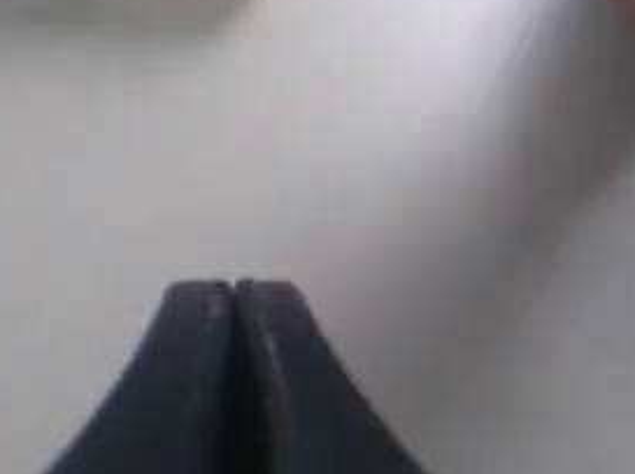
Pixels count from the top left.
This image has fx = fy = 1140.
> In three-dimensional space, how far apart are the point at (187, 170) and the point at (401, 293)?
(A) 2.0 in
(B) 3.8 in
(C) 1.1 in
(B)
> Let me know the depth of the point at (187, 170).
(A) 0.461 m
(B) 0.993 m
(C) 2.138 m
(A)
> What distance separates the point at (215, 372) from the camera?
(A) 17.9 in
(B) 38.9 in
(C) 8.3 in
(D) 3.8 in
(D)
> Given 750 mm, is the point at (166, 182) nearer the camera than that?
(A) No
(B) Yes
(B)
